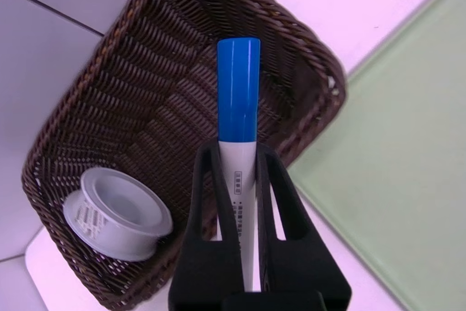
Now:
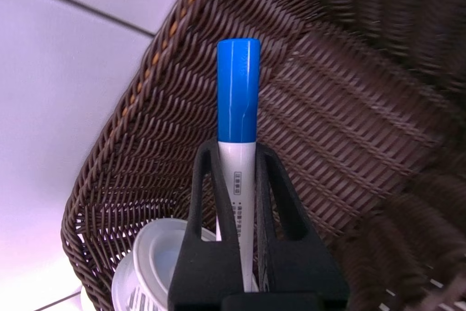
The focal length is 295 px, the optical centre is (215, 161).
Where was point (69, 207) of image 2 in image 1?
[30, 156]
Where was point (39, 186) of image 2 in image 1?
[8, 136]
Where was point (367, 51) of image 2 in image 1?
hidden
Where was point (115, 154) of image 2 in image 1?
[71, 116]
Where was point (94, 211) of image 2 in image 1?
[49, 162]
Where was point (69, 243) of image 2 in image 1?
[27, 185]
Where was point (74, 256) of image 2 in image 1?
[32, 194]
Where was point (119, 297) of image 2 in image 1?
[69, 214]
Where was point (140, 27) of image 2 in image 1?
[93, 28]
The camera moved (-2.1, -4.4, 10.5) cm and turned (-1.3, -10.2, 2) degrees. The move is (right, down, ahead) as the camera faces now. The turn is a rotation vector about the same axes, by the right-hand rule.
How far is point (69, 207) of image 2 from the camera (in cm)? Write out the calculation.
Match in image 1: (30, 156)
Lens distortion: small
With the camera's turn undone = (30, 156) rotated by (1.3, 10.2, -2) degrees = (96, 155)
Shift in y = 155 − 207 = -52 px
Pixels from centre = 155 − 161 = -6 px
Depth = (focal length × move down − pixels from centre × move ahead) ÷ shift = (295 × (-4.4) − (-6) × 10.5) ÷ (-52) = (-1298 − (-63)) ÷ (-52) = -1235 ÷ (-52) = 23.8 cm
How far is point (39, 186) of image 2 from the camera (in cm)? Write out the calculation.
Match in image 1: (8, 136)
Lens distortion: small
With the camera's turn undone = (8, 136) rotated by (1.3, 10.2, -2) degrees = (77, 138)
Shift in y = 138 − 186 = -48 px
Pixels from centre = 138 − 161 = -23 px
Depth = (focal length × move down − pixels from centre × move ahead) ÷ shift = (295 × (-4.4) − (-23) × 10.5) ÷ (-48) = (-1298 − (-241.5)) ÷ (-48) = -1056.5 ÷ (-48) = 22.0 cm
